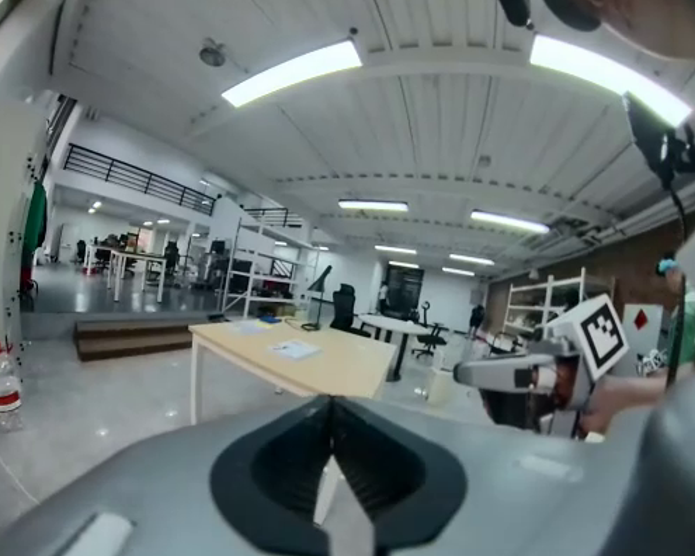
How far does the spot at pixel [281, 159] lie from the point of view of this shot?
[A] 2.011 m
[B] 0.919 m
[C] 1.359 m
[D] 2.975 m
[D]
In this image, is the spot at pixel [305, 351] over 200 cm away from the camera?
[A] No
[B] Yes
[A]
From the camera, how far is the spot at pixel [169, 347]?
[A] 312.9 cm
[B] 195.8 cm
[B]
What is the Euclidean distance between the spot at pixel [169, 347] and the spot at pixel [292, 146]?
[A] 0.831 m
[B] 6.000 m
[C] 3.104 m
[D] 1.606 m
[C]
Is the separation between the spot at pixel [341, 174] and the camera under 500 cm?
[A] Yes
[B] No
[A]
